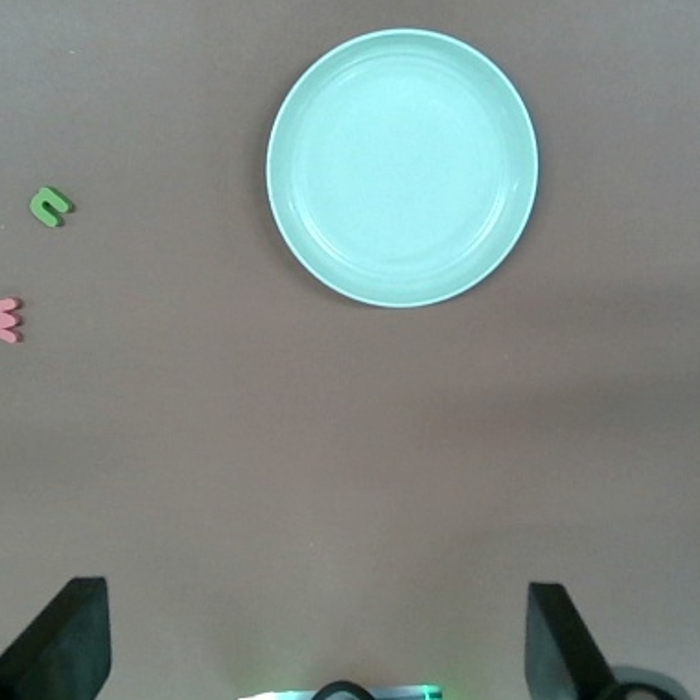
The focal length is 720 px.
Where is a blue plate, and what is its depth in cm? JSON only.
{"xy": [400, 144], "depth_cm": 53.2}
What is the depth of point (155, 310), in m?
0.566
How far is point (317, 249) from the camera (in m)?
0.543
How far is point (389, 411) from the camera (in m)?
0.599
